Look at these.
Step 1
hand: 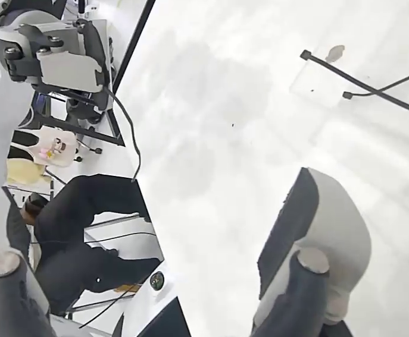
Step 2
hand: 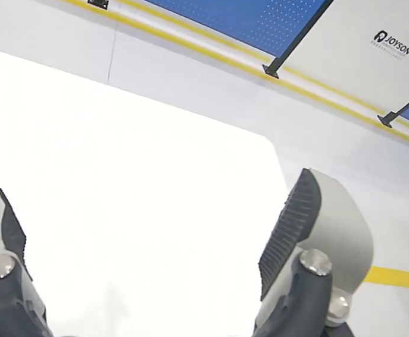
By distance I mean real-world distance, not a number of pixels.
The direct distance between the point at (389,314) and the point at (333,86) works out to 192 cm.
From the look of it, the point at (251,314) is 40 cm from the camera.
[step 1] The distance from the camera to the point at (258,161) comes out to 25 cm.
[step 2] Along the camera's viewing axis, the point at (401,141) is 308 cm out.
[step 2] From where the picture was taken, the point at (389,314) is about 153 cm away.
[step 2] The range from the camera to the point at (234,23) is 204 cm.
